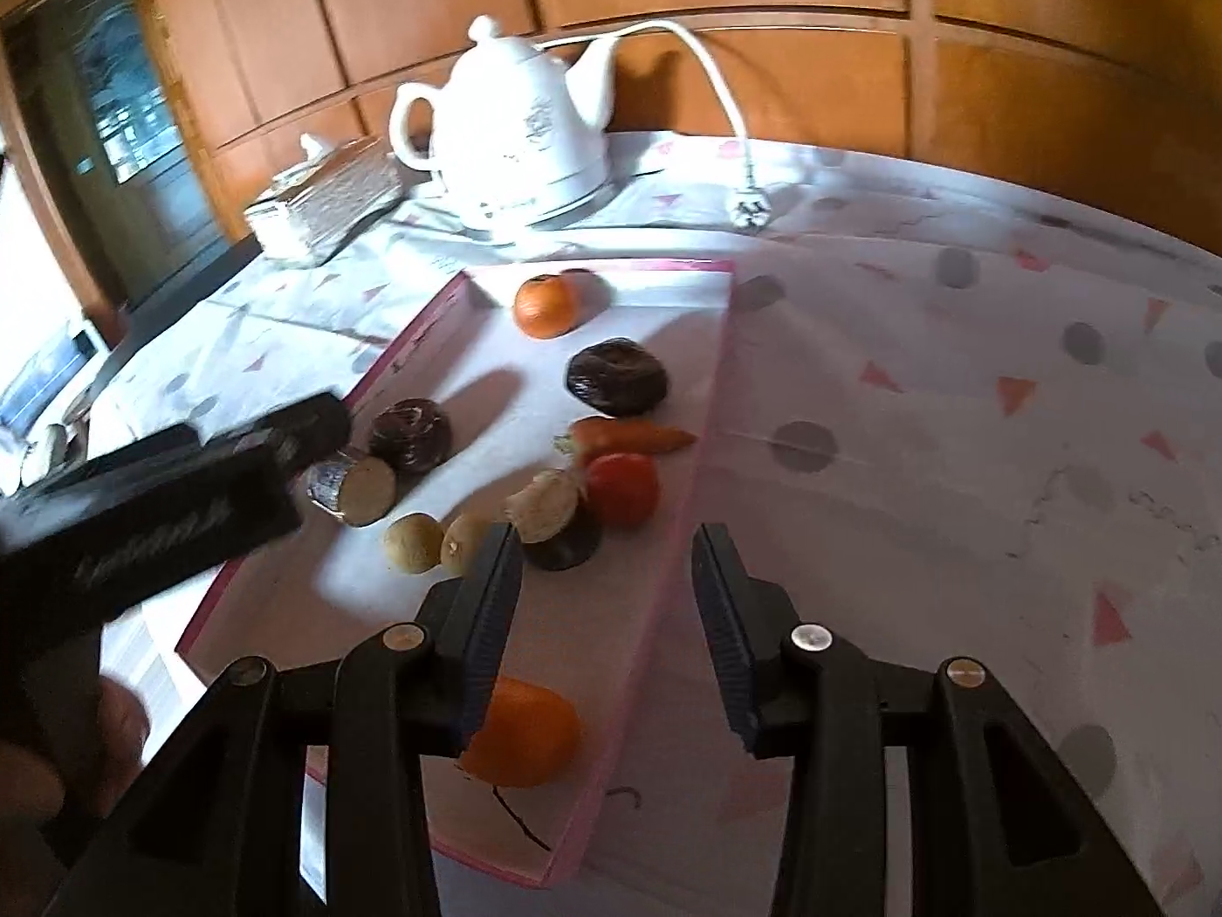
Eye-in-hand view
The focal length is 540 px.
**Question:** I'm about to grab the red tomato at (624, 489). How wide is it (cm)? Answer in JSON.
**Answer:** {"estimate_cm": 2.7}

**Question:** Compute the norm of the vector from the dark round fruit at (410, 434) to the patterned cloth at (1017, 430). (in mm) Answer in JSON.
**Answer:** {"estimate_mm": 296}

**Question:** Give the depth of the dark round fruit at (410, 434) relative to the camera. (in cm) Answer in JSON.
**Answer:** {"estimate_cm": 24.3}

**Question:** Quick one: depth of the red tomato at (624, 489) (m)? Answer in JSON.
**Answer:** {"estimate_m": 0.200}

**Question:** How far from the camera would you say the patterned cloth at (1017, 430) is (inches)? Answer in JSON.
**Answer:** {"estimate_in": 8.1}

